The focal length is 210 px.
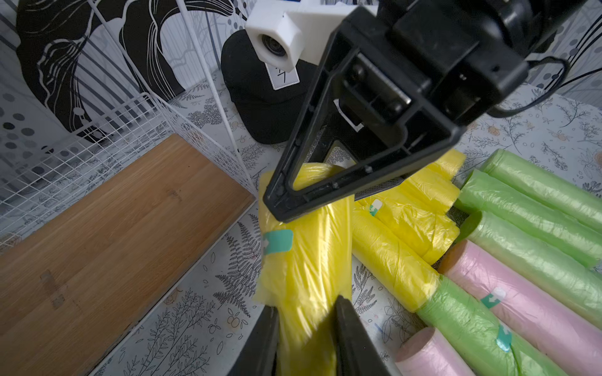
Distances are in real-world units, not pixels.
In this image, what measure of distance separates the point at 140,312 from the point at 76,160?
28.3 centimetres

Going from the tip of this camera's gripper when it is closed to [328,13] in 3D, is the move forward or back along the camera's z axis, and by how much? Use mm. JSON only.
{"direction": "forward", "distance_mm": 24}

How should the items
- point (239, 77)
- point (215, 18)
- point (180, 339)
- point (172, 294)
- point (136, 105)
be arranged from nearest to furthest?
point (180, 339) < point (172, 294) < point (239, 77) < point (136, 105) < point (215, 18)

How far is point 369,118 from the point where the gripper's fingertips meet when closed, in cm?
8.7

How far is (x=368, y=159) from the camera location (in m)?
0.090

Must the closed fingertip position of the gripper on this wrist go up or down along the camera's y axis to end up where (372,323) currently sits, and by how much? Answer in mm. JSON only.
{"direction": "down", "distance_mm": 85}

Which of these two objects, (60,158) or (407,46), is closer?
(407,46)

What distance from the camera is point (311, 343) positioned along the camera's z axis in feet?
0.253

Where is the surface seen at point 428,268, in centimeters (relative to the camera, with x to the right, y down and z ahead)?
(12.6, 7.6, 21.7)

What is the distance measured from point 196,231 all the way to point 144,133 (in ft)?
0.728

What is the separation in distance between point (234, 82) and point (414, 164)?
1.144 feet

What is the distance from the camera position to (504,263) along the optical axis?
8.95 inches

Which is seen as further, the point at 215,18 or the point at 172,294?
the point at 215,18

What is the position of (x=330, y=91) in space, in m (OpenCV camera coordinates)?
(0.012, -0.042, 0.097)

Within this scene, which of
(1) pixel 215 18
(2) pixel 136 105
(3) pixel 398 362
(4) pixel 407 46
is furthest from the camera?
(1) pixel 215 18

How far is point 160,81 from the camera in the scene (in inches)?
16.34

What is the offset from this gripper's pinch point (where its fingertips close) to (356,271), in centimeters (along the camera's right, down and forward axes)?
(6.2, 4.2, 16.0)

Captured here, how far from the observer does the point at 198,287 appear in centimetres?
24.6

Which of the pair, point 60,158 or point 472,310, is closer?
point 472,310

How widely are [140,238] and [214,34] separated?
1.376 feet

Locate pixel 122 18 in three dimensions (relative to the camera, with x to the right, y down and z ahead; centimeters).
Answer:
(-28.9, -25.3, 33.6)

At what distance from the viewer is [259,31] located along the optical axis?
134 mm

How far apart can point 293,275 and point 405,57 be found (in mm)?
95

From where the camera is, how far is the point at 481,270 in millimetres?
215

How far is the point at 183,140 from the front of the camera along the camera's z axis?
1.113 ft

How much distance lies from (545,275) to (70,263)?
1.711 feet

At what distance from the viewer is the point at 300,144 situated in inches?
4.02
